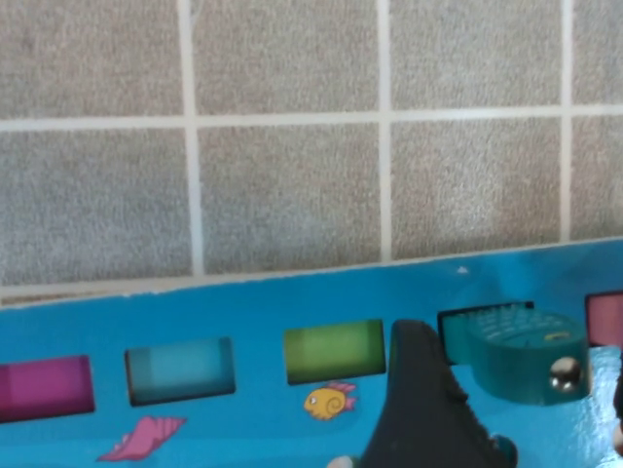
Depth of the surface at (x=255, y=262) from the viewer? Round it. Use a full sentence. The estimated depth of the surface at (x=255, y=262) from the camera is 15 cm.
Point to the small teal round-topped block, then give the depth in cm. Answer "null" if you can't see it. (x=516, y=353), 12 cm
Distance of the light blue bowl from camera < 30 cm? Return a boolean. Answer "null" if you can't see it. null
